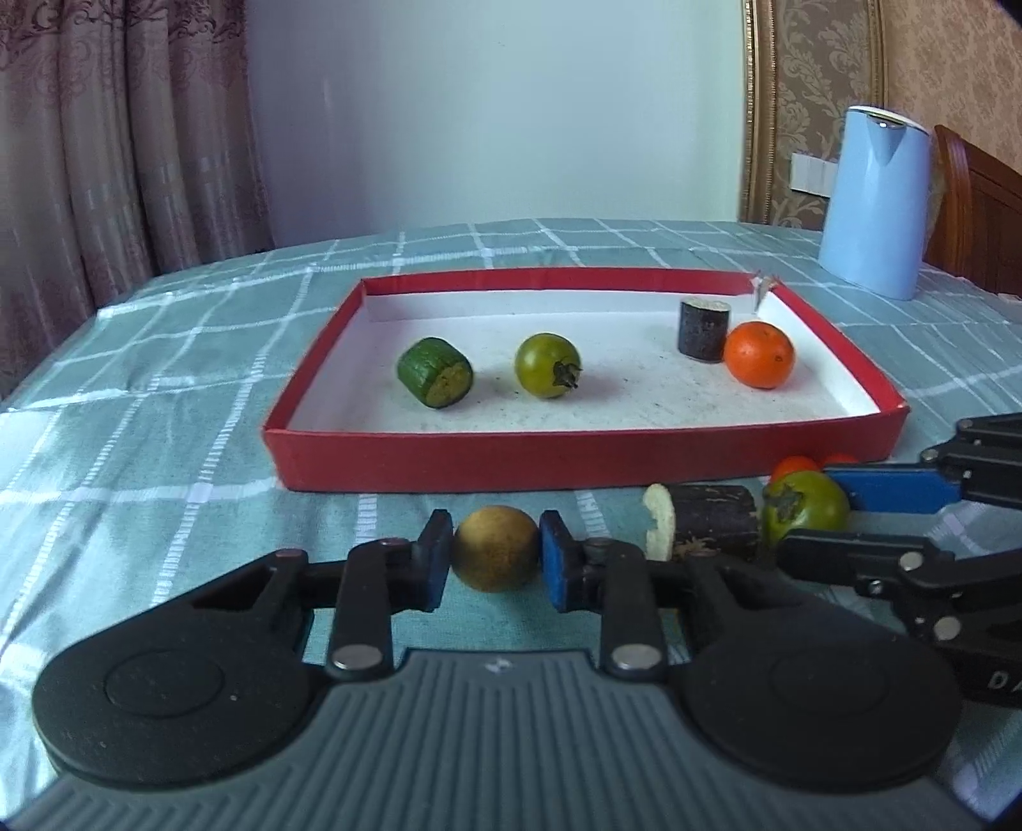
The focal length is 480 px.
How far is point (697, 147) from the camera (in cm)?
94.8
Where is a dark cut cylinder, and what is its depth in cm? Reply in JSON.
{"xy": [704, 321], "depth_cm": 27.4}
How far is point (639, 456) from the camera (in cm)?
18.3
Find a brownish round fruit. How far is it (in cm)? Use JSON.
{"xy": [495, 555], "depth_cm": 13.5}
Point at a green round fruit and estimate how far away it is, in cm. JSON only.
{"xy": [810, 500], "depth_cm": 13.5}
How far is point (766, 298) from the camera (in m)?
0.335
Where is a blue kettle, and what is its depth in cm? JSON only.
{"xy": [874, 226], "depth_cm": 40.7}
